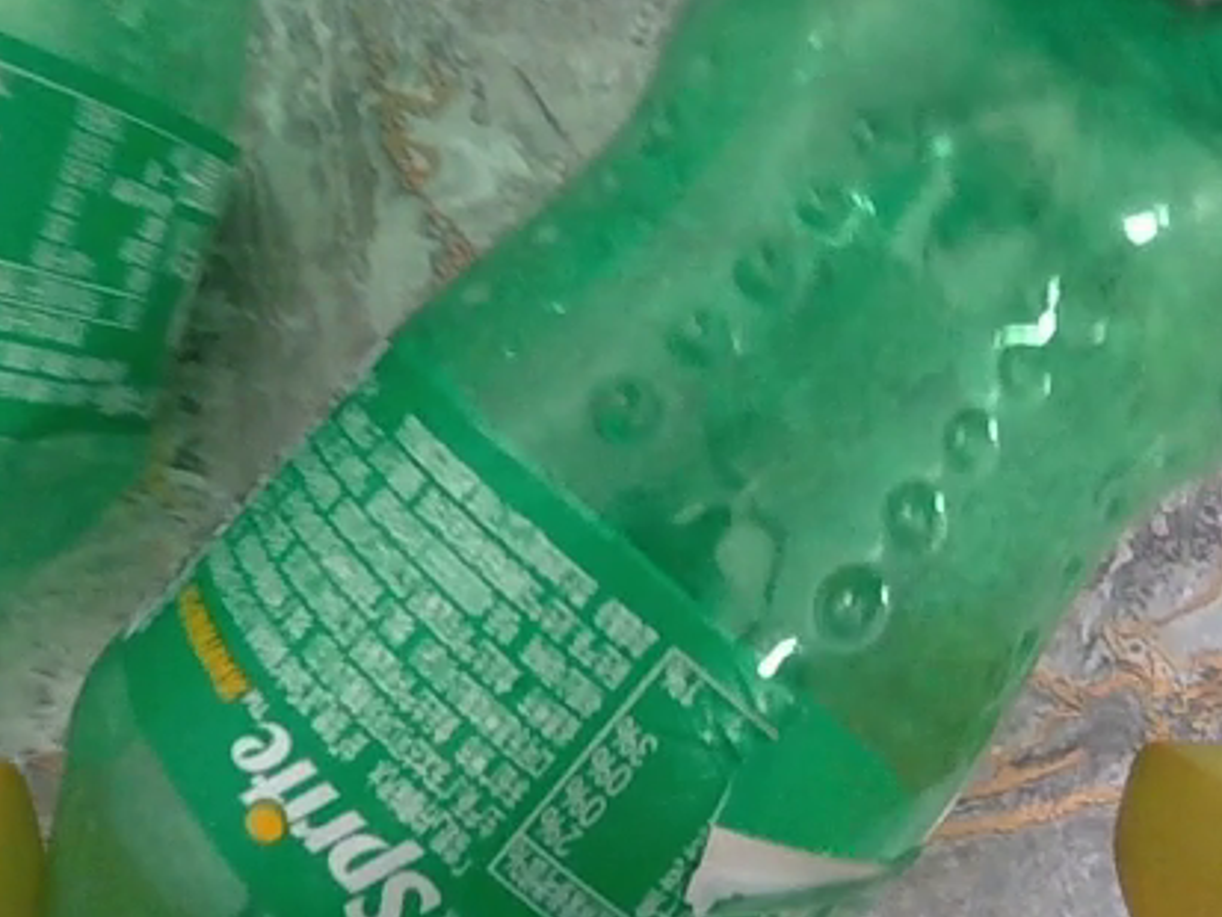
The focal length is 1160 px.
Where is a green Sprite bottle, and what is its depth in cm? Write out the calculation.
Location: (803, 462)
Edge pixels: (437, 298), (976, 760)
Apparent size = sqrt((976 - 437)**2 + (760 - 298)**2) = 710 px
Actual size ~ 5.0 cm
Distance = focal length * actual size / apparent size = 1160 * 5.0 / 710 = 8.2 cm
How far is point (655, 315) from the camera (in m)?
0.076
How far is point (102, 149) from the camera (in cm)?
9.5
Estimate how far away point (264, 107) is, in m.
0.140
